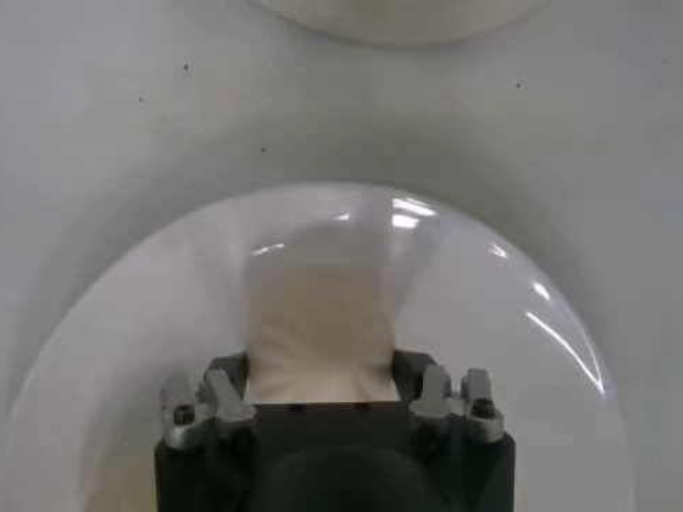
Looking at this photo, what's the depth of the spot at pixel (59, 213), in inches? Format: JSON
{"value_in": 9.2}
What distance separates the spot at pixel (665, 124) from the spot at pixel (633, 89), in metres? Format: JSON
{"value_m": 0.029}
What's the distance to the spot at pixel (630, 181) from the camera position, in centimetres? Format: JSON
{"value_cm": 28.9}
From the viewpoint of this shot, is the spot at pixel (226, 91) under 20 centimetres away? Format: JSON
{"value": false}
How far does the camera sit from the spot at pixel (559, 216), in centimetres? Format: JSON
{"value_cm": 28.1}
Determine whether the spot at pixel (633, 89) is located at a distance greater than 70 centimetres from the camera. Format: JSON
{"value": false}
